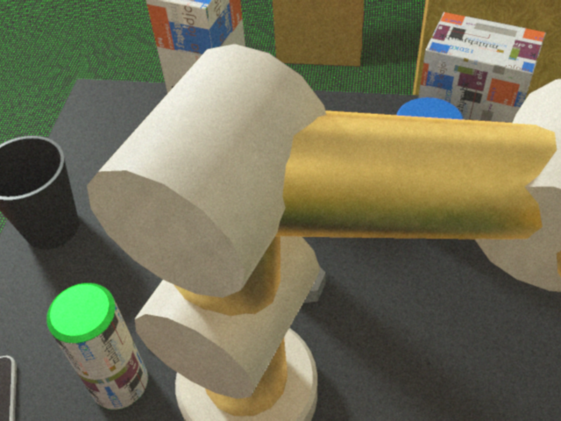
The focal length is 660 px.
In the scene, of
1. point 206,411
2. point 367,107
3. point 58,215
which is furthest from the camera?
point 367,107

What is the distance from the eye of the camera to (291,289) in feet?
1.492

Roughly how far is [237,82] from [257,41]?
7.005 ft

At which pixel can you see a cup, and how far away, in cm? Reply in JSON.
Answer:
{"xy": [24, 174], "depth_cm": 71.0}

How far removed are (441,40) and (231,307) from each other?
38.1cm

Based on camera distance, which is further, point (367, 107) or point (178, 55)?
point (367, 107)

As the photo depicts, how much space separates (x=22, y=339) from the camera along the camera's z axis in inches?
25.47

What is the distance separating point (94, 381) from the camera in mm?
547

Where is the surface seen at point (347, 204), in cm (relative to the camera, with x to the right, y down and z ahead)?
(3.6, -0.3, 35.3)

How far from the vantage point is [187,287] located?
36.8 cm

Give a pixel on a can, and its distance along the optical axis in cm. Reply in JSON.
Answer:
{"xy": [98, 345], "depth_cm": 50.7}

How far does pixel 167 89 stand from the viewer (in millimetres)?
762

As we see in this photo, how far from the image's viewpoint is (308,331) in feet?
2.095

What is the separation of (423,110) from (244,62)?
12.93 inches

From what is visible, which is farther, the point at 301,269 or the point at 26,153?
the point at 26,153

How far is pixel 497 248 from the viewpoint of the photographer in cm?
42.6

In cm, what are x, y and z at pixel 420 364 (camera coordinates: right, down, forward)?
(12.8, 14.1, 61.2)

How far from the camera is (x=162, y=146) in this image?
314 mm

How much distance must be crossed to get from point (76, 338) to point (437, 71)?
16.57 inches
